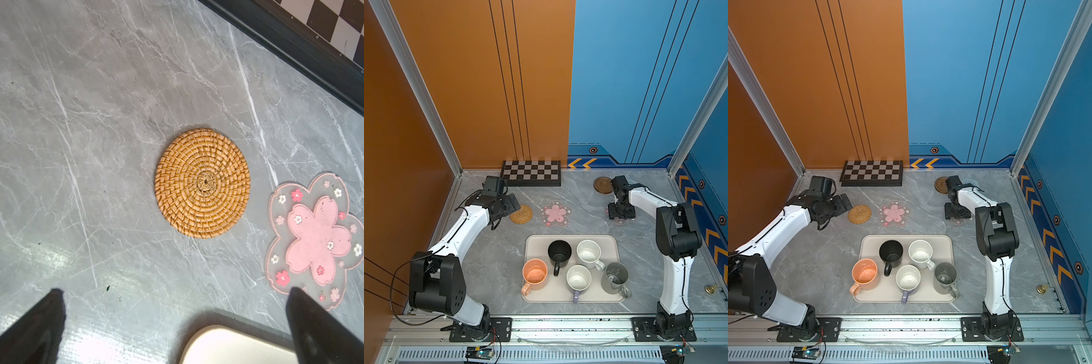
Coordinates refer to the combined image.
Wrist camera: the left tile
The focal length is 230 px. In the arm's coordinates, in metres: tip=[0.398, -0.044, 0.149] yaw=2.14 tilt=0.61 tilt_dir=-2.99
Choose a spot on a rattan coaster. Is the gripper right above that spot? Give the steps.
Rattan coaster: at (202, 183)
Spot straight below the gripper: (135, 239)
Error right in the image ~ 0.069 m
Error up in the image ~ 0.053 m
Image right, in the arm's axes = (cos(yaw), sin(yaw)) = (cos(2.14), sin(2.14)) = (-0.539, 0.842)
Image up, in the arm's axes = (-sin(yaw), cos(yaw)) = (-0.842, -0.539)
Move = error right * image right + error up * image up = 0.069 * (-0.539, 0.842) + 0.053 * (-0.842, -0.539) = (-0.082, 0.030) m
Target = tip + move = (0.398, -0.044) + (-0.082, 0.030) = (0.316, -0.014) m
Length of the move = sqrt((-0.082)**2 + 0.030**2) = 0.087 m
Lined up (within 0.02 m)? 0.087 >= 0.02, so no
